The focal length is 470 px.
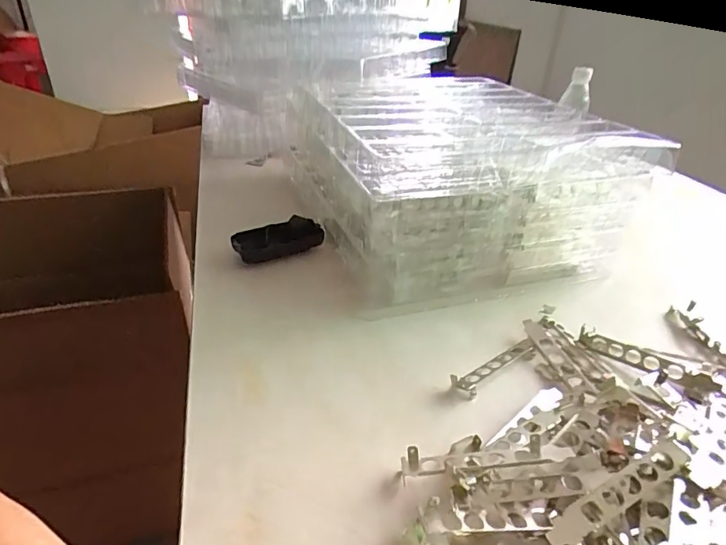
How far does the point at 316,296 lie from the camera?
57.2cm

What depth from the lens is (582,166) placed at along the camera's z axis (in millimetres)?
494

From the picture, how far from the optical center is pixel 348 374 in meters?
0.458

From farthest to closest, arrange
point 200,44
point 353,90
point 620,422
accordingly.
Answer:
point 200,44 > point 353,90 > point 620,422

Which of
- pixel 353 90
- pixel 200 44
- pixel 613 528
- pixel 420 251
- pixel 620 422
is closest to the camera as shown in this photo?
pixel 613 528

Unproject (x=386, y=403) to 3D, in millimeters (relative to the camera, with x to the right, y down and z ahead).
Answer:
(20, 115, 415)

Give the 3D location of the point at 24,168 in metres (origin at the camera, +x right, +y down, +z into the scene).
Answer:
(-0.950, -0.292, 1.330)

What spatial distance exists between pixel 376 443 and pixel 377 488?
0.042 meters

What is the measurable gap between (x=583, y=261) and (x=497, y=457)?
1.078 ft

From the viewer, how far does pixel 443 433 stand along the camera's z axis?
1.281 ft

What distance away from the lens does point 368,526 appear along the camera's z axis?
318 millimetres

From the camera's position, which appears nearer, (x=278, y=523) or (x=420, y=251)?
(x=278, y=523)

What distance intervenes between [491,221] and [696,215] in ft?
0.776

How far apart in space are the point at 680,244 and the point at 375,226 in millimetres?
352

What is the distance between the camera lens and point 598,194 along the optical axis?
526 mm

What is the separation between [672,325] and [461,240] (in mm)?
244

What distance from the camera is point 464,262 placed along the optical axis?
530mm

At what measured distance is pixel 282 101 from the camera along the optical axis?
0.797 meters

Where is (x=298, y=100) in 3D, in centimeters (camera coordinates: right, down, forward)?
(-10.3, -27.7, 76.5)

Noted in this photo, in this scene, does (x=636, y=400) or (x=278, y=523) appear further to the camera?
(x=636, y=400)

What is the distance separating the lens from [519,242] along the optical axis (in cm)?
54.3

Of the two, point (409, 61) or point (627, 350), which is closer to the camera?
point (627, 350)
